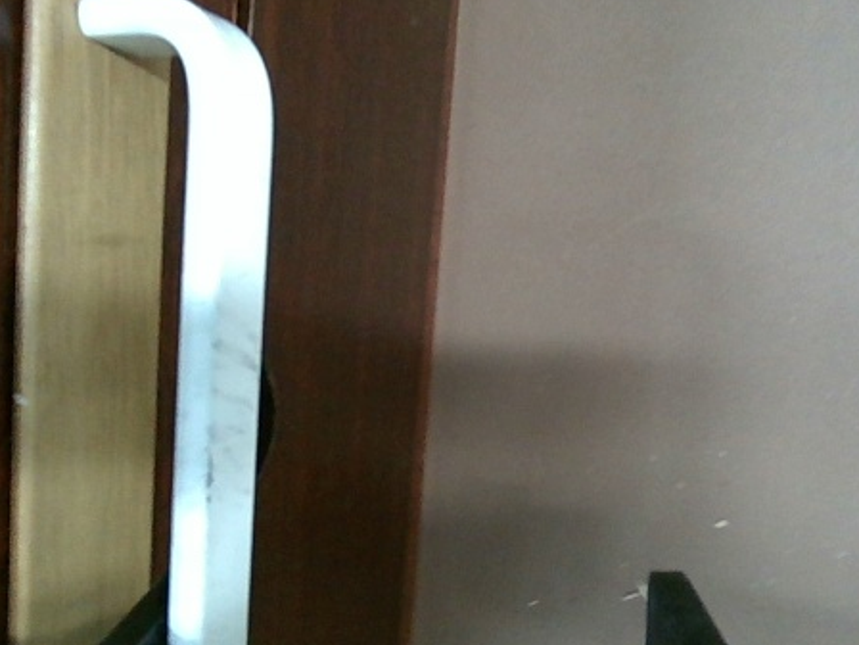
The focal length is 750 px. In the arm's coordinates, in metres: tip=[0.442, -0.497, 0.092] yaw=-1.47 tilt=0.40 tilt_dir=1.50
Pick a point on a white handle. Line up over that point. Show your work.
White handle: pixel (152, 23)
Spot straight below the gripper: (564, 497)
Gap right in the picture ≈ -0.021 m
Gap up in the picture ≈ 0.114 m
Picture right, in the arm's axes = (cos(yaw), sin(yaw)) = (cos(-1.47), sin(-1.47)) = (0.101, -0.995)
Picture up, in the arm's axes = (-sin(yaw), cos(yaw)) = (0.995, 0.101)
Move = gap right × picture right + gap up × picture up = -0.021 × (0.101, -0.995) + 0.114 × (0.995, 0.101) = (0.111, 0.032) m
Target = tip + move = (0.442, -0.497) + (0.111, 0.032) = (0.553, -0.465) m
Length of the move = √(0.111² + 0.032²) = 0.116 m
Already lined up (within 0.02 m)? 0.116 ≥ 0.02, so no
